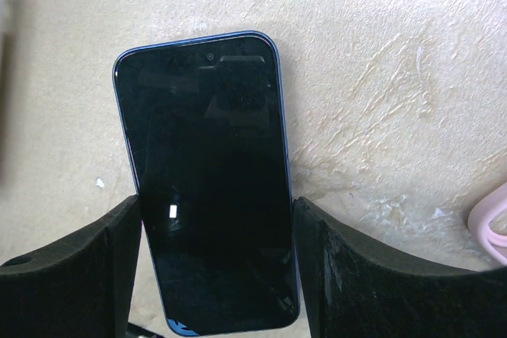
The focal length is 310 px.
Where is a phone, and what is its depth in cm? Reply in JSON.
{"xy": [198, 86], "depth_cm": 12.9}
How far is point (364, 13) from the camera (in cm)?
12.7
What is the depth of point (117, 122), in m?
0.170
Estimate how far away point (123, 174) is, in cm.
17.8
